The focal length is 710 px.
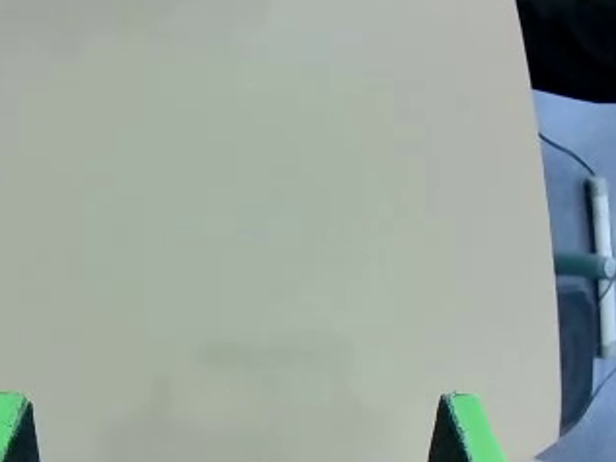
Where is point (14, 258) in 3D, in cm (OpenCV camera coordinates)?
(-14.2, 1.3, 32.3)

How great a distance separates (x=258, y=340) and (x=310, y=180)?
96 mm

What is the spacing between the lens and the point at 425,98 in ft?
1.478

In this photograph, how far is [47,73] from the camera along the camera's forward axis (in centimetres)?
32.9

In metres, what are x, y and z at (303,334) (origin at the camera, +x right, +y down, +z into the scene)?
(-0.002, 0.060, 0.406)

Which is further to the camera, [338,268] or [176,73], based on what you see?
[338,268]

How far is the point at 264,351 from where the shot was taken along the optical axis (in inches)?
15.51

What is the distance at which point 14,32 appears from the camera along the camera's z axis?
1.049ft

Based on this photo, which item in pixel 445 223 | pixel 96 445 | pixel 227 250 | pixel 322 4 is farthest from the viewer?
pixel 445 223

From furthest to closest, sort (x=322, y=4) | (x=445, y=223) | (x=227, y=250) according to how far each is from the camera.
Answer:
(x=445, y=223)
(x=322, y=4)
(x=227, y=250)

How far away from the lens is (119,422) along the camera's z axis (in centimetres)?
35.2

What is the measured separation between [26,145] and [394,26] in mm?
241

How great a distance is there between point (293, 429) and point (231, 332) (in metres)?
0.074

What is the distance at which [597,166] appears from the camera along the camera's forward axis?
1909 mm

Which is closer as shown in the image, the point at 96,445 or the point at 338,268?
the point at 96,445

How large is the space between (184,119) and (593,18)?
0.840 m

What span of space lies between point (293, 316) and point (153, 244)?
0.308 feet

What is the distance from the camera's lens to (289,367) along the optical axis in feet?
1.319

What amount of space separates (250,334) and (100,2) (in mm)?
197

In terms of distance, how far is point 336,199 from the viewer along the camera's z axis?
1.365 feet

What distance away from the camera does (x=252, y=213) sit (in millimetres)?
388

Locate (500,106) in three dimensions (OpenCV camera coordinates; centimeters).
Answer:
(13.8, -8.8, 48.8)
